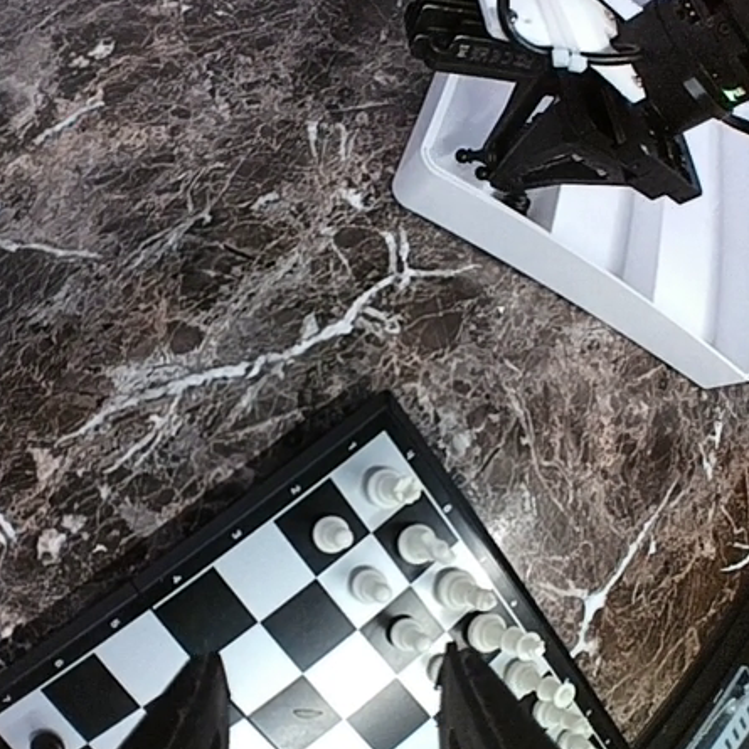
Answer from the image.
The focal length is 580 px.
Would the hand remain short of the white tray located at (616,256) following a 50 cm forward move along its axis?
no

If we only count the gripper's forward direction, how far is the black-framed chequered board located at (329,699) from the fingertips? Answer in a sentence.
Counting only the direction the gripper points, the black-framed chequered board located at (329,699) is ahead of the jaw tips by 8.9 cm.

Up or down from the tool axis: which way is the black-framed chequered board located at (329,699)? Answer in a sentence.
In the gripper's own frame, pointing straight at the black-framed chequered board located at (329,699) requires the gripper to move down.

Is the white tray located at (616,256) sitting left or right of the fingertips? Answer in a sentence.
Compared with the jaws, the white tray located at (616,256) is off to the right.

